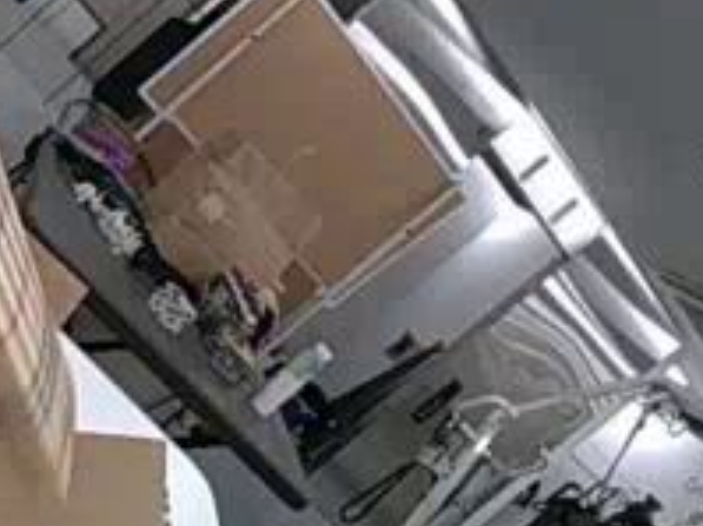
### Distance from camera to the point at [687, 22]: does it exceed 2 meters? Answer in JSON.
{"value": true}

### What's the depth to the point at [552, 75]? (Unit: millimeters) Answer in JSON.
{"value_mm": 4567}

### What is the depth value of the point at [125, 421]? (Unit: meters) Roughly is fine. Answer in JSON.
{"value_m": 0.72}

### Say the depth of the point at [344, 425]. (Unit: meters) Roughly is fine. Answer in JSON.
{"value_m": 4.81}

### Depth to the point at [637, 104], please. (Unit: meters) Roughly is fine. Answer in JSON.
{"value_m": 4.05}

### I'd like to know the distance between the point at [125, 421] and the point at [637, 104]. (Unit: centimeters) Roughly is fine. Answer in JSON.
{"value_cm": 383}

